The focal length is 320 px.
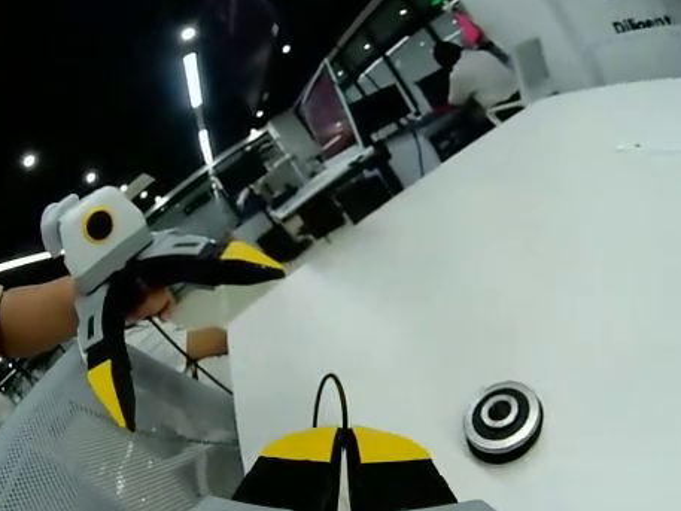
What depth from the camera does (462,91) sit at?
1.777 metres

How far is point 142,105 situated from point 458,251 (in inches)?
137.97

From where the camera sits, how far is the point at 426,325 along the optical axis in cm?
25.5

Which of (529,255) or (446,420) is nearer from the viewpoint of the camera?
(446,420)

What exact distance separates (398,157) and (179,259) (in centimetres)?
205.8

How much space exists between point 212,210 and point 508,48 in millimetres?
4303

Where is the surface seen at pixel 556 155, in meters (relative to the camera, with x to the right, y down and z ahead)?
(0.339, -0.162, 0.393)

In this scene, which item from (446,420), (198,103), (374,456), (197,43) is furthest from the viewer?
(198,103)

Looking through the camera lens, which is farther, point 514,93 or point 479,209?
point 514,93

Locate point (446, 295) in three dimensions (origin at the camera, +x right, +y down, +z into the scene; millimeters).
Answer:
(97, 37, 275)

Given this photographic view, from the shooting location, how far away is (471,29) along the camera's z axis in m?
1.739

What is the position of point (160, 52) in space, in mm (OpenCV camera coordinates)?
(-1580, -1794, 1998)

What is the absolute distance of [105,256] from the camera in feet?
0.624

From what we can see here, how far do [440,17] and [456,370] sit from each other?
12.346 ft

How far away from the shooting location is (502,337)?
19.3 cm

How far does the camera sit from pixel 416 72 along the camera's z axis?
134.38 inches

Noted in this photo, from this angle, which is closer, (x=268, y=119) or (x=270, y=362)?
(x=270, y=362)

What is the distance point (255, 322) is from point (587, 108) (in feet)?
2.790

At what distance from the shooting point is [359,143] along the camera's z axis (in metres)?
0.662

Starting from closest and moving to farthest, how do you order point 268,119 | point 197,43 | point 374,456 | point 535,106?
point 374,456 → point 535,106 → point 197,43 → point 268,119

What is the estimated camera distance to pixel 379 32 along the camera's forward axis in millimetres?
3321

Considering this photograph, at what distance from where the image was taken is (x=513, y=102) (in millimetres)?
1537

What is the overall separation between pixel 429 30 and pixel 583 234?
3.714m
